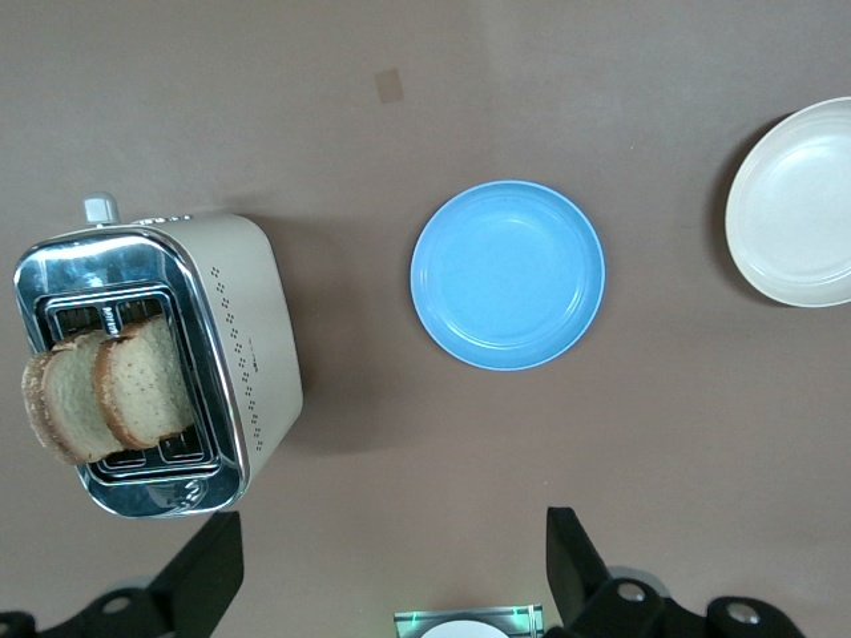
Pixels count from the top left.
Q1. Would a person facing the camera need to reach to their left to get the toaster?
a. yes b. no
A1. b

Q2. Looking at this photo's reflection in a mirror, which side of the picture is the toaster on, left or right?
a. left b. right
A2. b

